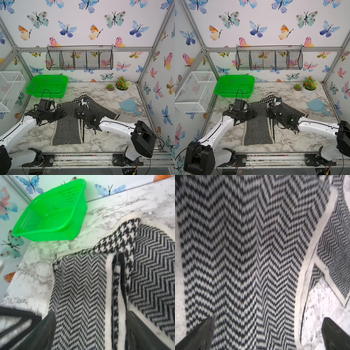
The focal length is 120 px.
Operator: Question for the scene: gripper goes 7 in ahead in its facing direction — is the scarf @ <240, 237> still beyond it?
a: Yes
b: No
Robot: b
Operator: For alignment with the scarf @ <240, 237>, what lateral step should the arm take?
a: left 1.4 in
b: right 1.4 in
Robot: a
